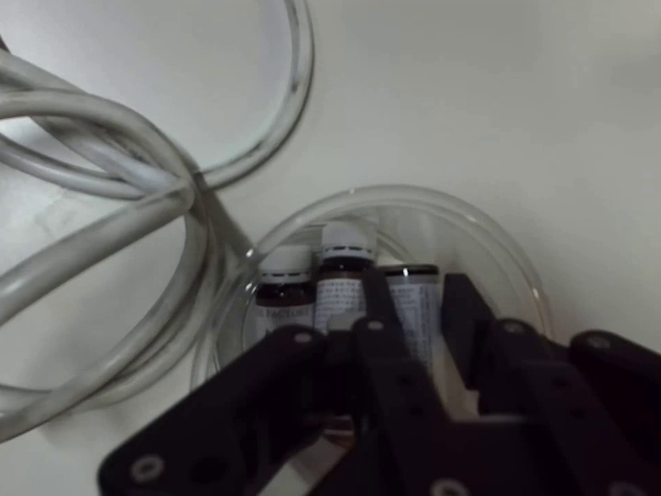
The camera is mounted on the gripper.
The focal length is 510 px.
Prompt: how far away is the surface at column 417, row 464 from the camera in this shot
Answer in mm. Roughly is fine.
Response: 74 mm

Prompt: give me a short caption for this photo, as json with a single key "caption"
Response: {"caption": "a dark gripper reaching over small bottles in a clear round container beside a loop of pale cable"}

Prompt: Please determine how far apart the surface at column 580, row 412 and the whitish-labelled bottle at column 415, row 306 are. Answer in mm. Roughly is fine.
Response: 94 mm

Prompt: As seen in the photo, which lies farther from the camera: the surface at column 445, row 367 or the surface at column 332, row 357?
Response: the surface at column 445, row 367

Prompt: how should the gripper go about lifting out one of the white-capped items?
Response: close gently around its cap and lift it straight up so it doesn't knock its neighbours.

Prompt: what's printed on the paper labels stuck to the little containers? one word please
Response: text

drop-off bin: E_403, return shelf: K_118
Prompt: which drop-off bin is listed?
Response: bin E_403

